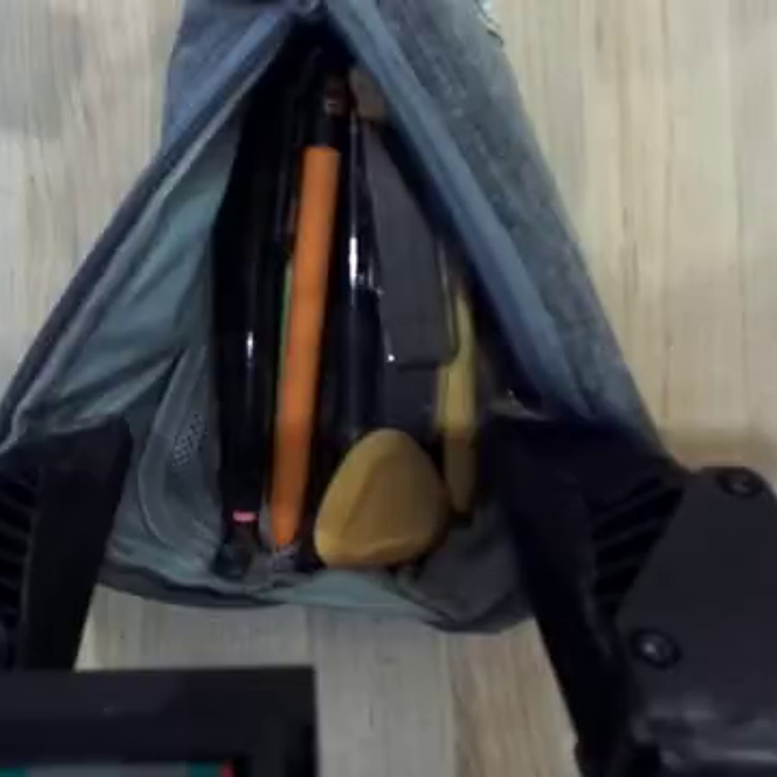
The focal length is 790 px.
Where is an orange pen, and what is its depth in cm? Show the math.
Location: (301, 324)
Edge pixels: (280, 545), (332, 77)
Size in pixels = √((332 - 280)² + (545 - 77)²) = 471 px
Physical size ≈ 13.0 cm
Distance from the camera = focal length × physical size / size in pixels = 790 × 13.0 / 471 = 21.8 cm
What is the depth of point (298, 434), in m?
0.22
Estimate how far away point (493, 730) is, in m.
0.25
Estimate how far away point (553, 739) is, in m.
0.24
